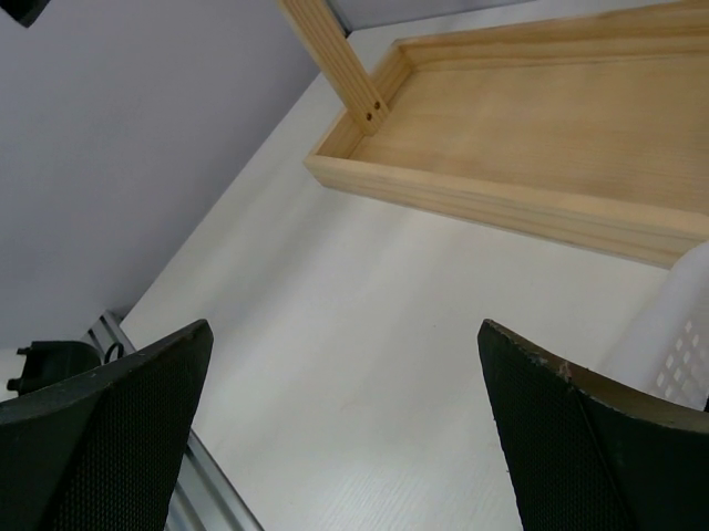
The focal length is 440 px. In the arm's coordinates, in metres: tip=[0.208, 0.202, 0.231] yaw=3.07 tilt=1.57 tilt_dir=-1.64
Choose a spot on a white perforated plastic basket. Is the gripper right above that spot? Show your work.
White perforated plastic basket: at (660, 356)
Where the gripper would land: (512, 476)
Offset right in the picture: about 0.100 m
Offset up in the picture: about 0.017 m
Picture right, in the arm's axes = (cos(yaw), sin(yaw)) = (cos(3.07), sin(3.07)) = (-0.997, 0.072)
Picture up, in the arm's axes = (-sin(yaw), cos(yaw)) = (-0.072, -0.997)
Move = offset right * picture right + offset up * picture up = 0.100 * (-0.997, 0.072) + 0.017 * (-0.072, -0.997) = (-0.101, -0.010) m
Goal = tip + move = (0.208, 0.202) + (-0.101, -0.010) = (0.107, 0.192) m
Length of the move = sqrt((-0.101)^2 + (-0.010)^2) = 0.101 m
Lined up (within 0.02 m)? 0.101 >= 0.02, so no
